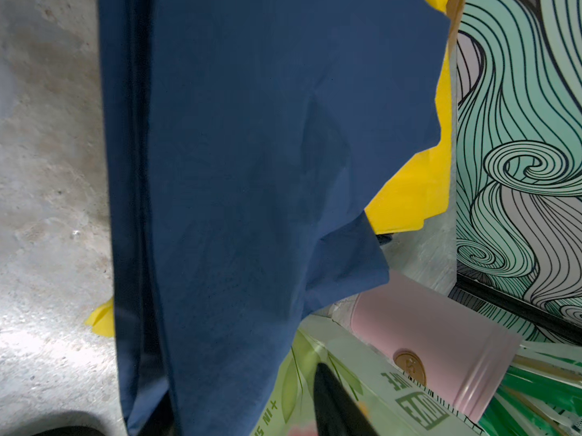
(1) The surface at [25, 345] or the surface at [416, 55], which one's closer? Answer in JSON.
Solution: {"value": "surface at [25, 345]"}
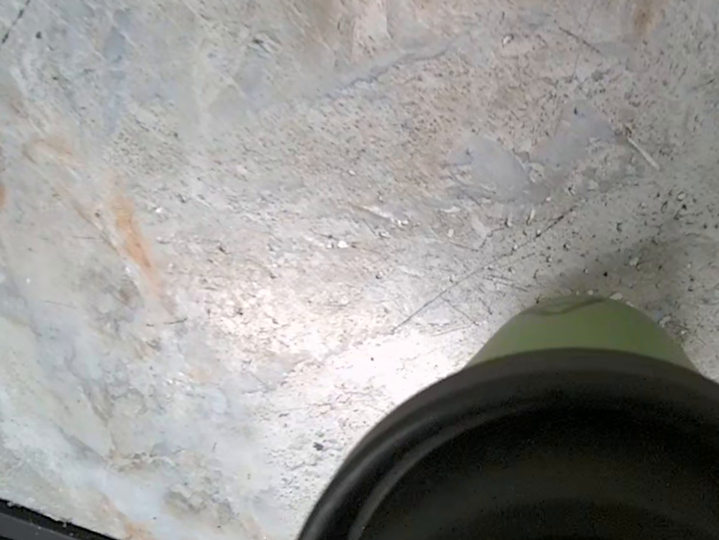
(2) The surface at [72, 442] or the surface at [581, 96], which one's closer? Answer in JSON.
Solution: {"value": "surface at [581, 96]"}
